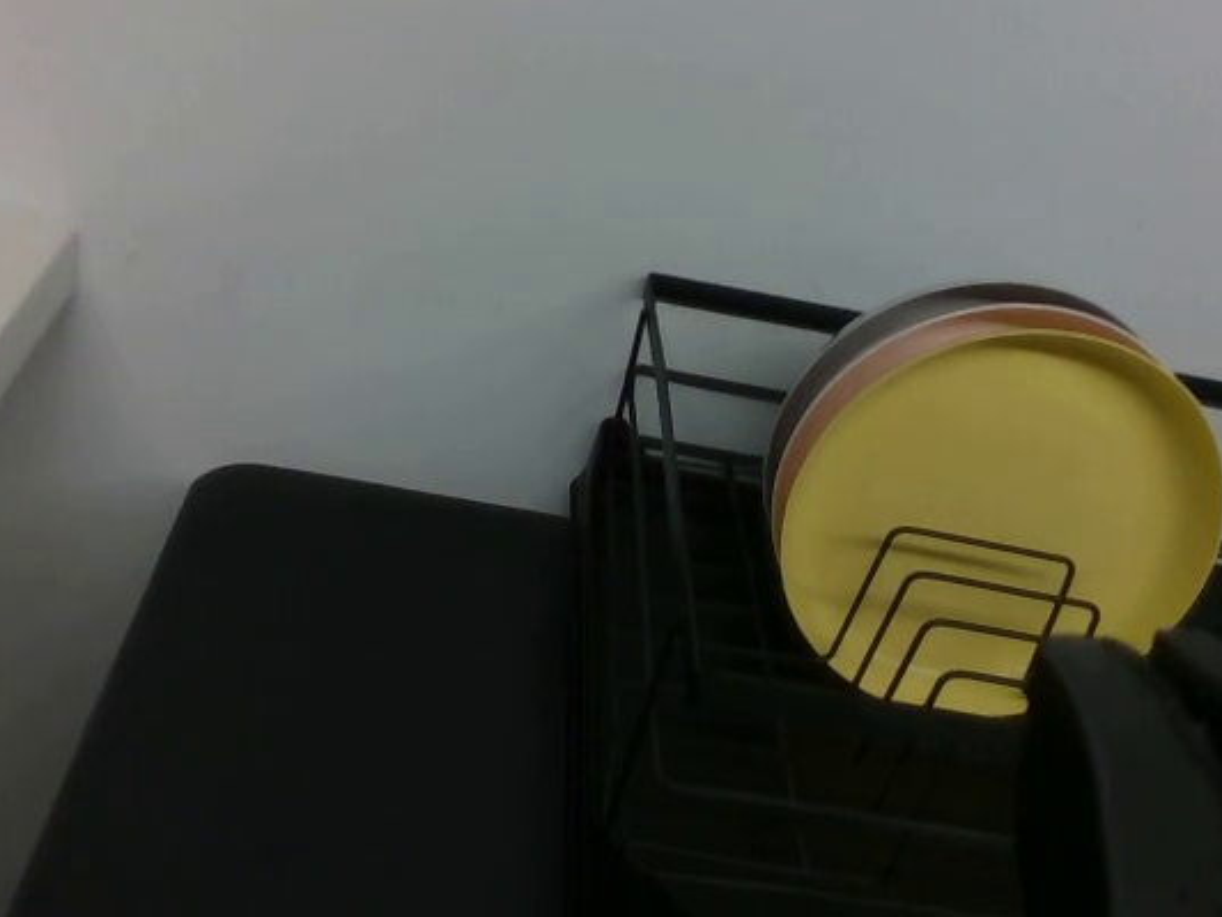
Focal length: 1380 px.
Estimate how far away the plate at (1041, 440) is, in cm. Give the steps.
True size: about 19.7 cm
Opposite edges: (781, 560), (1217, 457)
Size in the image = sqrt((1217 - 781)^2 + (560 - 457)^2) = 448 px
Distance from the camera = focal length * true size / size in the image = 1380 * 19.7 / 448 = 60.7 cm
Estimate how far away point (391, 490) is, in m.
0.756
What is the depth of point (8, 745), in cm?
88.0
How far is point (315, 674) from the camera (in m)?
0.617
